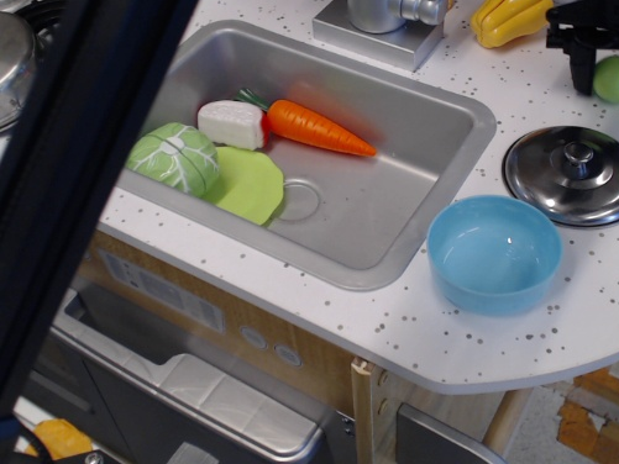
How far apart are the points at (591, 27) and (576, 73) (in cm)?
3.2
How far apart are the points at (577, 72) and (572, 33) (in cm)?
2.9
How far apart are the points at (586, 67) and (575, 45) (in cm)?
2.2
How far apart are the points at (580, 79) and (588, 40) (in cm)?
3.2
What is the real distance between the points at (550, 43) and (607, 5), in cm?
5.1
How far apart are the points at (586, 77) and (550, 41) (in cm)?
3.7
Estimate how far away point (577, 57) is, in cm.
50.6
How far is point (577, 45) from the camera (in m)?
0.498
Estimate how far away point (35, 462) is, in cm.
26.6
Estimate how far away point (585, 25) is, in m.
0.501
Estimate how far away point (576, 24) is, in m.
0.503
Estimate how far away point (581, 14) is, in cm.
49.2
